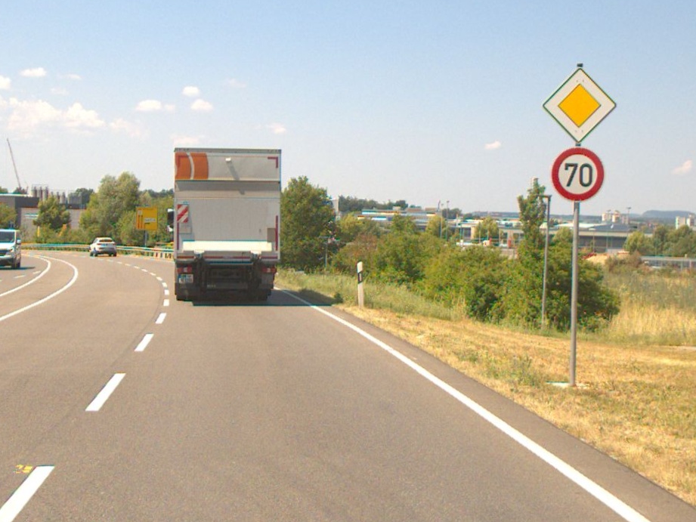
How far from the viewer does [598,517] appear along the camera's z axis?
6.72 m

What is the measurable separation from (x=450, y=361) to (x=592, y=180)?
2.84 m

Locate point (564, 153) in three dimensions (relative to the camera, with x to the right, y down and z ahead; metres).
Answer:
(2.42, -1.15, 13.84)

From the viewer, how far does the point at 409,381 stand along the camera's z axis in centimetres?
1301

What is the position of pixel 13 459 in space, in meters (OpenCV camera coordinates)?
(-2.30, 1.30, 8.29)

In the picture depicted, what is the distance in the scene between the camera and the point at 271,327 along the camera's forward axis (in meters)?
20.8

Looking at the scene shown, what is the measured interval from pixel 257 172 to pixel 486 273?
30.3 metres

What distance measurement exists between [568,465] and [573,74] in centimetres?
650

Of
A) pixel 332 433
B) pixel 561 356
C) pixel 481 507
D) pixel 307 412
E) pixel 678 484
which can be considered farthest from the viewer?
pixel 561 356

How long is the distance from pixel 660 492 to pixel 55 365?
8800 millimetres

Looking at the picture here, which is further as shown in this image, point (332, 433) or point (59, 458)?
point (332, 433)

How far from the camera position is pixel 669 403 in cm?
1189

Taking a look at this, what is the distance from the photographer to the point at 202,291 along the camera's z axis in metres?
30.6

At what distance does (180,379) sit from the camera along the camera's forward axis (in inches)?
514

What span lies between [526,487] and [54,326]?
1419cm

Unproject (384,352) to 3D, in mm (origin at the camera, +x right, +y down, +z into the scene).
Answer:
(475, 1153, 16226)

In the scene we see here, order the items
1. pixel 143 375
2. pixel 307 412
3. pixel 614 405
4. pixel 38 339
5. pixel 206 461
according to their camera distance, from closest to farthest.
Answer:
pixel 206 461 < pixel 307 412 < pixel 614 405 < pixel 143 375 < pixel 38 339

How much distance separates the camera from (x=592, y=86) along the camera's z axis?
45.2 ft

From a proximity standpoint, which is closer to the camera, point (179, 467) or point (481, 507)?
point (481, 507)

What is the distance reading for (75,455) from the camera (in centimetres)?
836

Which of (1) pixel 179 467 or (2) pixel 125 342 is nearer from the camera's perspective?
(1) pixel 179 467

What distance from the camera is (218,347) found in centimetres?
1698

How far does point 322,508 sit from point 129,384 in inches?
241
